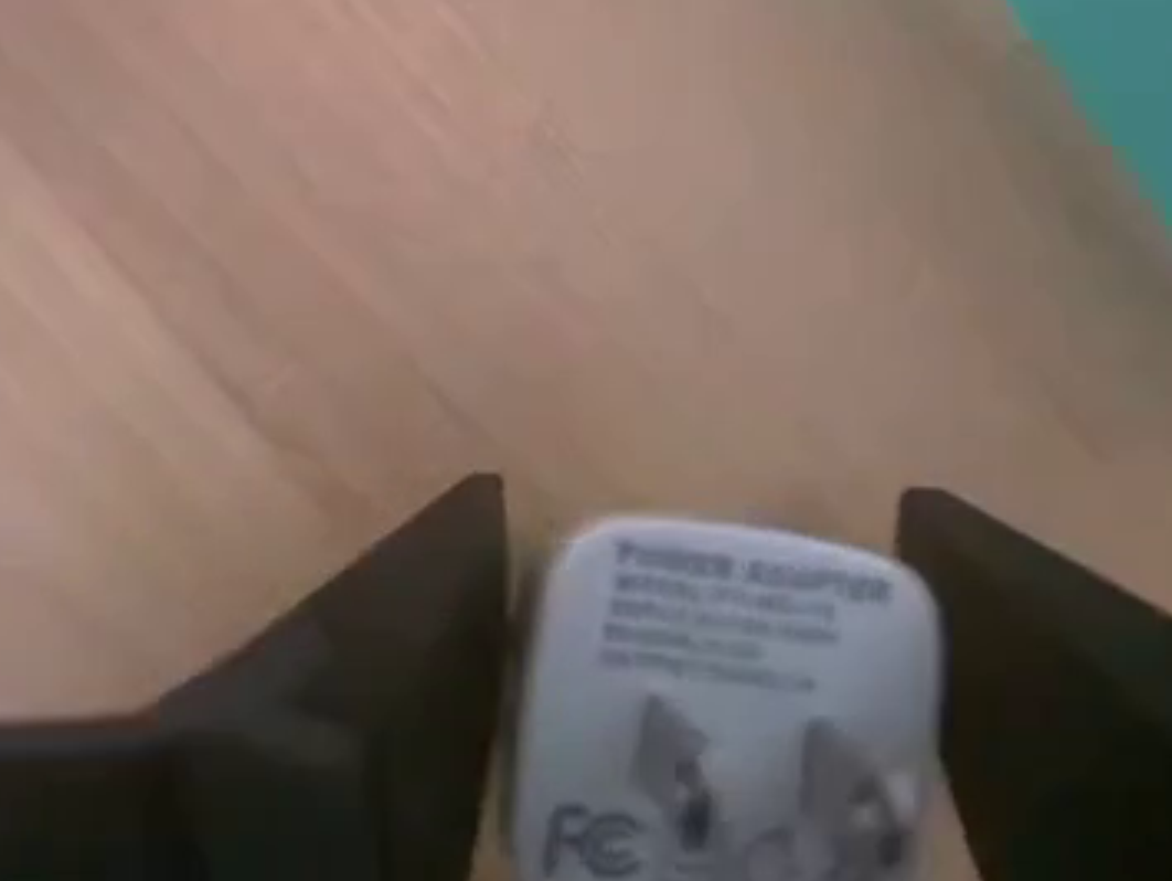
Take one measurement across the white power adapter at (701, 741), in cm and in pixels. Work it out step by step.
Real size ~ 3.0 cm
Endpoints: (517, 718), (931, 770)
Apparent size = sqrt((931 - 517)**2 + (770 - 718)**2) = 417 px
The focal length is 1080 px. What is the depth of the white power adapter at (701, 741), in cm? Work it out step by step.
Depth = focal length * real size / apparent size = 1080 * 3.0 / 417 = 7.8 cm
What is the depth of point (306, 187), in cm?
12.1
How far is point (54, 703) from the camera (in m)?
0.11
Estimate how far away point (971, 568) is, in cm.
8.9
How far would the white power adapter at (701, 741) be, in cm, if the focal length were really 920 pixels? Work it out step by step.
Depth = focal length * real size / apparent size = 920 * 3.0 / 417 = 6.6 cm
